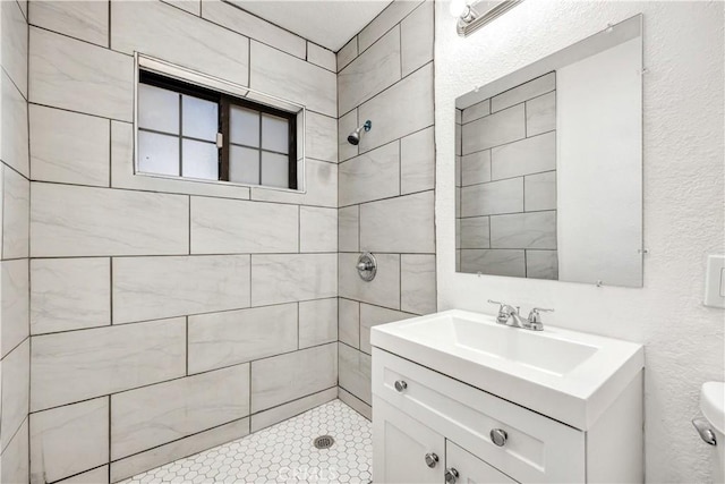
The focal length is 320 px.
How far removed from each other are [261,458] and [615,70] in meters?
2.15

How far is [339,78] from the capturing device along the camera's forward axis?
7.08 ft

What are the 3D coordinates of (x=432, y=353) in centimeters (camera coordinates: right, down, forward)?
(20, 32, 92)

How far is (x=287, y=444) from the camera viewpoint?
1682mm

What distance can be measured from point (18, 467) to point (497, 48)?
2396mm

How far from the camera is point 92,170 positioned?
1.37m

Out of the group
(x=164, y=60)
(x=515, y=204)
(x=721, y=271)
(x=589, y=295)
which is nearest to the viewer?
(x=721, y=271)

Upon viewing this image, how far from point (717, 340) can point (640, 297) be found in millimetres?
175

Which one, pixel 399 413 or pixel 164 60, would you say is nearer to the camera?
pixel 399 413

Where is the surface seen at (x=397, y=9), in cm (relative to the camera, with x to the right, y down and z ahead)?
(18, -124, 169)

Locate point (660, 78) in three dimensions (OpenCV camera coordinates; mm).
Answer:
(848, -463, 899)

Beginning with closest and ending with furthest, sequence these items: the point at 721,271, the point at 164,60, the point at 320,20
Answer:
the point at 721,271 → the point at 164,60 → the point at 320,20

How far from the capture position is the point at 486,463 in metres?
0.81

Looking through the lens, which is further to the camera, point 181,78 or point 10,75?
point 181,78

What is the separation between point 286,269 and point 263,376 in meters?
0.63

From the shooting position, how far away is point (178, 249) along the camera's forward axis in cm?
157

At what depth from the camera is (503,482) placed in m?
0.77

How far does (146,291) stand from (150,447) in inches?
28.8

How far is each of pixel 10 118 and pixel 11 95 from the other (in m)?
0.09

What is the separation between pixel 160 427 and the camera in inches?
59.8

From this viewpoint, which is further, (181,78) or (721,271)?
(181,78)

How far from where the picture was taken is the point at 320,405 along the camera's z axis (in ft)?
6.73

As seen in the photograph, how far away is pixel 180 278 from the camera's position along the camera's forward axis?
1.57 meters
